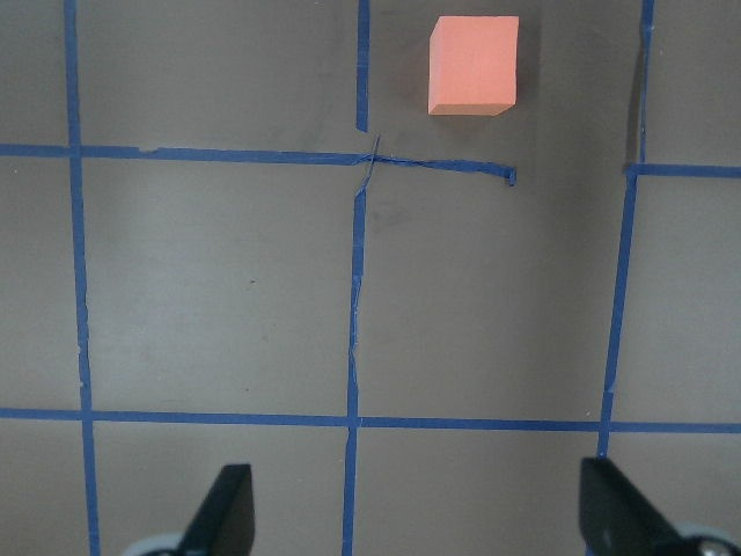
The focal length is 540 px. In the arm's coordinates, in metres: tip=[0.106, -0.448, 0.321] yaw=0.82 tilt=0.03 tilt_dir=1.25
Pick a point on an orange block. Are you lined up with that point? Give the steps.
Orange block: at (471, 49)
Spot straight below the gripper: (379, 309)
Offset right in the picture ≈ 0.071 m
Offset up in the picture ≈ 0.204 m
Picture right, in the arm's axes = (cos(yaw), sin(yaw)) = (cos(0.82), sin(0.82)) = (0.682, 0.731)
Picture up, in the arm's axes = (-sin(yaw), cos(yaw)) = (-0.731, 0.682)
Move = offset right × picture right + offset up × picture up = 0.071 × (0.682, 0.731) + 0.204 × (-0.731, 0.682) = (-0.101, 0.191) m
Target = tip + move = (0.106, -0.448) + (-0.101, 0.191) = (0.005, -0.257) m
Length of the move = √((-0.101)² + 0.191²) = 0.216 m
Lined up (within 0.02 m)? 0.216 ≥ 0.02, so no
